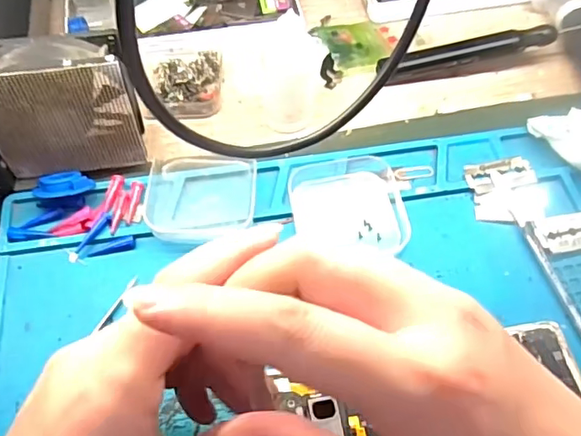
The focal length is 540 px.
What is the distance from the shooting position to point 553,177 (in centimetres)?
33.7

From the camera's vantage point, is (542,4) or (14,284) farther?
(542,4)

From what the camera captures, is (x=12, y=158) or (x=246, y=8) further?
(x=246, y=8)

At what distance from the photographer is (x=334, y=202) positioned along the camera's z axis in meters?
0.324

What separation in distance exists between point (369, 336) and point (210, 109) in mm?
263

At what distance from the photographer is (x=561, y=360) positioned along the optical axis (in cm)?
27.5

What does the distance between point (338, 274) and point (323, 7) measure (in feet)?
1.047

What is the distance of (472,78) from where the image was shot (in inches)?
15.43

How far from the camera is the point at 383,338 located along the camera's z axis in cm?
14.7

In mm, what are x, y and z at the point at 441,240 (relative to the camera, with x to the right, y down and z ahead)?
(89, 13, 318)

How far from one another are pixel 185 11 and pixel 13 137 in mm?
180

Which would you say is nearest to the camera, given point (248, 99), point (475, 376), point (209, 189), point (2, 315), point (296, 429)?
point (475, 376)

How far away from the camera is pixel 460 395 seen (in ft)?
0.465

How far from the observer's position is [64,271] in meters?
0.304

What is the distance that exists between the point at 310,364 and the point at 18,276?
8.87 inches

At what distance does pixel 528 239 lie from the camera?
31.4cm

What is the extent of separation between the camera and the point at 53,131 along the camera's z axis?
305mm

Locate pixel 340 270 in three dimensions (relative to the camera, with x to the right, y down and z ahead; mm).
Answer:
(15, 16, 167)

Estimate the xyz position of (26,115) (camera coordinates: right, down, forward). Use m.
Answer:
(-0.144, -0.056, 0.290)

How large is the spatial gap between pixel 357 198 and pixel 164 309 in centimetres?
19.5

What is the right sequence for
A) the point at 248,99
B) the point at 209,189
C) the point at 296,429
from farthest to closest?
1. the point at 248,99
2. the point at 209,189
3. the point at 296,429

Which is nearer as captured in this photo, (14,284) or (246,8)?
(14,284)

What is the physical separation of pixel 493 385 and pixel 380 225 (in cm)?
17.5
